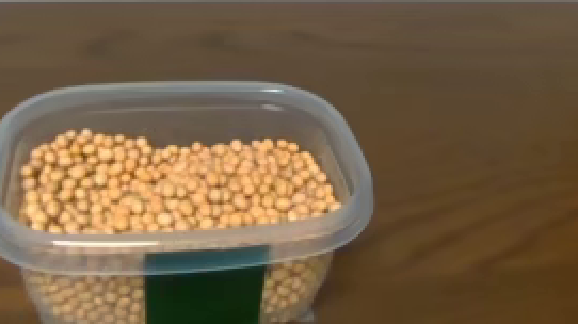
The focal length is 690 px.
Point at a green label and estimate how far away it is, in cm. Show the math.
Location: (199, 303)
Edge pixels: (146, 298), (261, 298)
Apparent size = 261 - 146 = 115 px
Real size: about 4.5 cm
Depth = focal length * real size / apparent size = 690 * 4.5 / 115 = 27.0 cm
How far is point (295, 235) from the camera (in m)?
0.26
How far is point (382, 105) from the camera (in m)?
0.48
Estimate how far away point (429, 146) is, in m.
0.44
